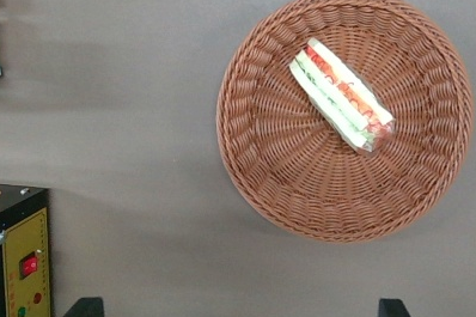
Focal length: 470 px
<question>Suppose the picture is rotated 180 degrees. Which side of the gripper would the sandwich then be on, left or right?</question>
<answer>Left.</answer>
<question>After spinning the image a full circle, would the sandwich lie left or right of centre?</question>
<answer>Right.</answer>
